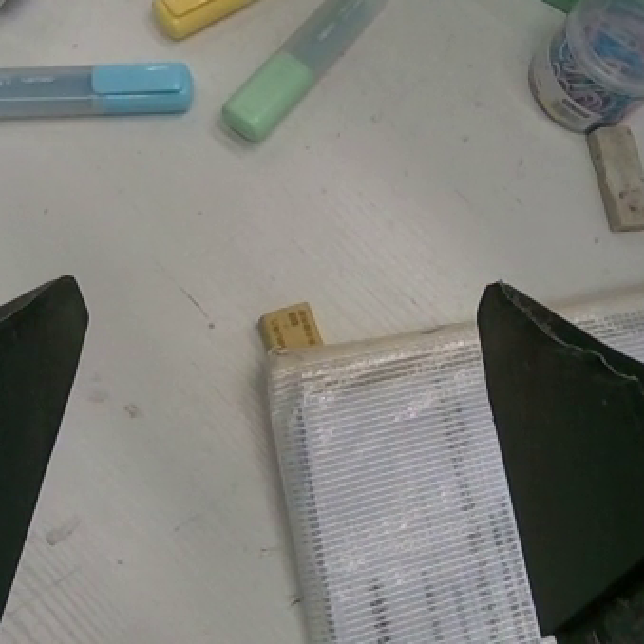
To centre the yellow highlighter near (200,2), which direction would be counterproductive to pan, right or left?
(1) left (2) right
(2) right
If this photo were flipped top to bottom, which half would the yellow highlighter near (200,2) appear in, left or right?
(1) left (2) right
(1) left
